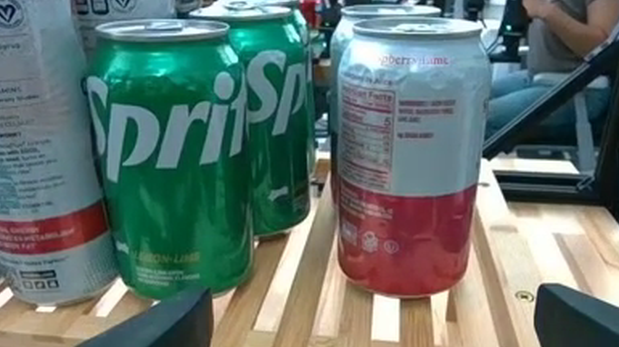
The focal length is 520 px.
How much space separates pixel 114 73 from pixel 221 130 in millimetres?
45

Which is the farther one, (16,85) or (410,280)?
(410,280)

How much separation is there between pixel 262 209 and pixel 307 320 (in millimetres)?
76

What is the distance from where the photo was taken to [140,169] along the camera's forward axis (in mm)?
215

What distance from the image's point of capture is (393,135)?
0.704 feet

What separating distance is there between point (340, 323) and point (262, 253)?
7.6 centimetres

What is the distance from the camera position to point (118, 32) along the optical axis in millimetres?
206

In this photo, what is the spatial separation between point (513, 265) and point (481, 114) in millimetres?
104

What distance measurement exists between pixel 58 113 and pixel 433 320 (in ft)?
0.610

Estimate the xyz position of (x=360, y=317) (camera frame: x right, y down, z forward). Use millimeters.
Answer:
(24, 67, 238)

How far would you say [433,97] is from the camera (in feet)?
0.677

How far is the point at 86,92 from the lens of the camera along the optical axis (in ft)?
0.749

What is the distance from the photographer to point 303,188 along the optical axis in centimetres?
30.6

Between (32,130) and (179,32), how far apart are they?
7.2 centimetres

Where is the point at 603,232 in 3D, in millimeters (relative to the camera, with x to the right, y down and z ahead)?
(387, 77, 662)

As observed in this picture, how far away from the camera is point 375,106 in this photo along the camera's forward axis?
21.5 centimetres

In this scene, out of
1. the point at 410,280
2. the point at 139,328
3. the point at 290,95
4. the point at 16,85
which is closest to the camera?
the point at 139,328

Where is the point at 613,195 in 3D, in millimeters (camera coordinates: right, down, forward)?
(433, 31, 721)

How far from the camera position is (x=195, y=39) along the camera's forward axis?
20.9 centimetres

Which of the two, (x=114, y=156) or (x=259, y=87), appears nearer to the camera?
(x=114, y=156)

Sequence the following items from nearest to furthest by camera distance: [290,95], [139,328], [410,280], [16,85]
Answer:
[139,328] → [16,85] → [410,280] → [290,95]

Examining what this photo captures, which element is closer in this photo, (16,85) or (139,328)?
(139,328)

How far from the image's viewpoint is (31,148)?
218mm
